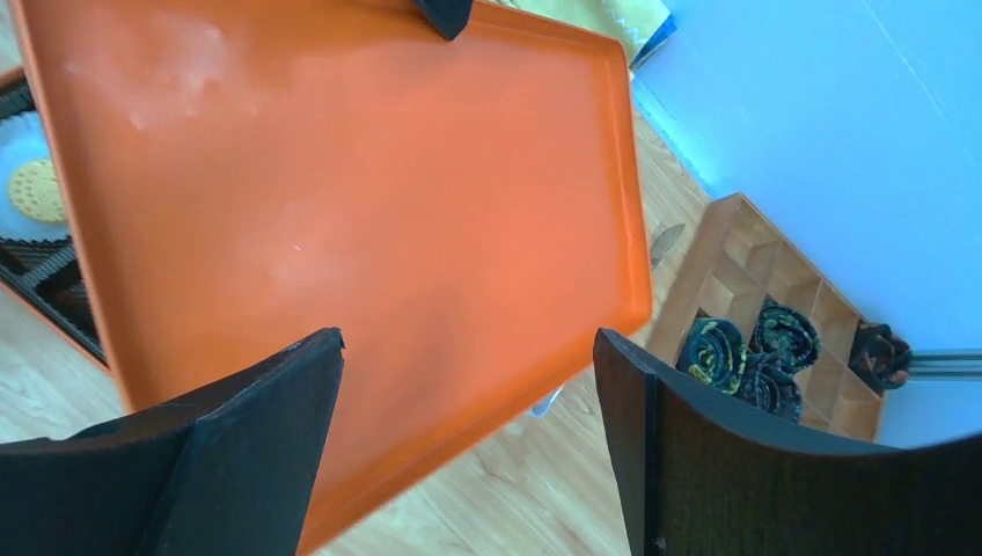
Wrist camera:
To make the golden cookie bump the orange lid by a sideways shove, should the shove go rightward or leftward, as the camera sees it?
rightward
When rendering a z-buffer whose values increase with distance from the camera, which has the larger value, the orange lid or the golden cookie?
the golden cookie
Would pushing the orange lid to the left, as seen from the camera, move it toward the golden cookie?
yes
